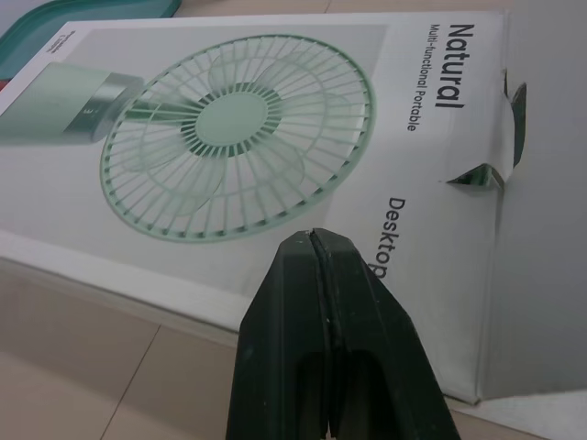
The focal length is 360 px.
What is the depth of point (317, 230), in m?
0.101
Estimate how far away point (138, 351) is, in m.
0.203
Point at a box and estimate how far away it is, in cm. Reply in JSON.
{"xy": [170, 147], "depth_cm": 14.5}
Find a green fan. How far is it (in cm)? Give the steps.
Location: (248, 132)
Endpoints: (102, 183), (372, 93)
Size in the image = √((372 − 102)² + (183 − 93)²) = 285 px
Real size ≈ 11.1 cm
Distance = focal length × real size ÷ size in the image = 360 × 11.1 ÷ 285 = 14.0 cm
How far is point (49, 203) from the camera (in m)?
0.145
